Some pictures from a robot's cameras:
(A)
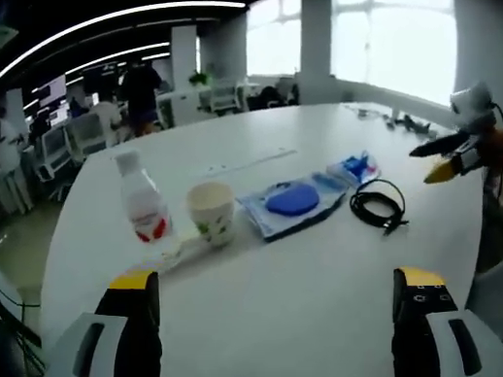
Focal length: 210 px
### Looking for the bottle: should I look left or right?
left

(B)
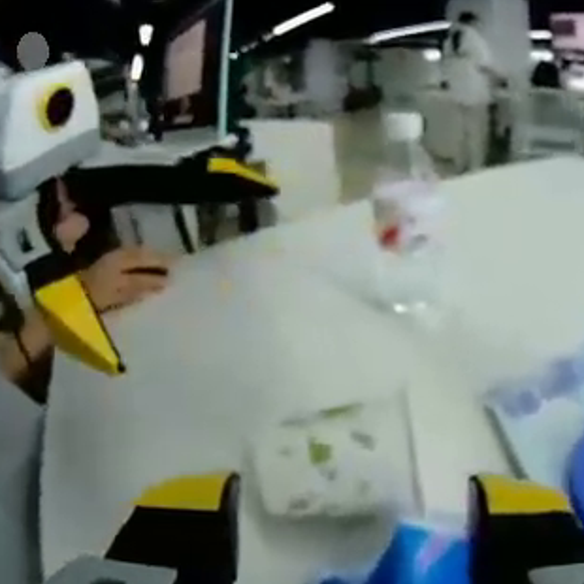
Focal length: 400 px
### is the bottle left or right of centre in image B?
right

